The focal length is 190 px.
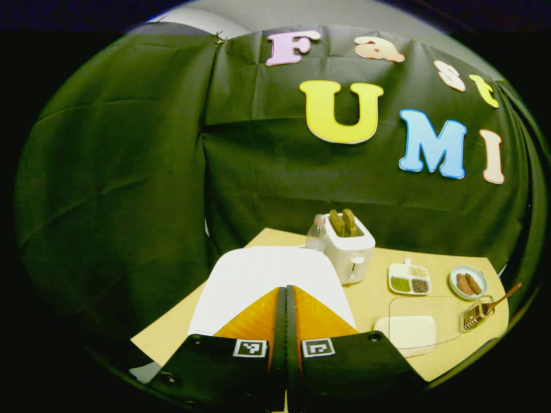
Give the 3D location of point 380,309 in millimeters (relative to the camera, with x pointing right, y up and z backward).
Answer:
(299, -338, -384)

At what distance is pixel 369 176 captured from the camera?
69.7cm

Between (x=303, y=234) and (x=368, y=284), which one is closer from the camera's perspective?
(x=368, y=284)

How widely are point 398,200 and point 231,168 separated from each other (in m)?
0.811

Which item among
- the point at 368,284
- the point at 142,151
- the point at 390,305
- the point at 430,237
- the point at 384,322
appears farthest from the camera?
the point at 430,237

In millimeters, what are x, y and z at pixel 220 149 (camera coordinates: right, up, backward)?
(-278, 322, -855)

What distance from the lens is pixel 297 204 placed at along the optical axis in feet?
2.755

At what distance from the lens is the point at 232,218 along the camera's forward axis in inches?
37.92

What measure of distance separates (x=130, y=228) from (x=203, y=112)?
751 millimetres

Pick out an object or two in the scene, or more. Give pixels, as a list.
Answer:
- white rice cooker [268, 272]

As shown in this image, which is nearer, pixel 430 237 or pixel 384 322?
pixel 384 322

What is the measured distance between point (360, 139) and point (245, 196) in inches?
24.28

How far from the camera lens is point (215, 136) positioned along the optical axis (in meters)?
0.839

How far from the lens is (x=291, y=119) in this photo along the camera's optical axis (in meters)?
0.716

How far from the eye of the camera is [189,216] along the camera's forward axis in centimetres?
89.1

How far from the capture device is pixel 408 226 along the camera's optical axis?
2.325 feet

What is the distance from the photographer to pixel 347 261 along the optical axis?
482mm

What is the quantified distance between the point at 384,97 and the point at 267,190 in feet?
2.420
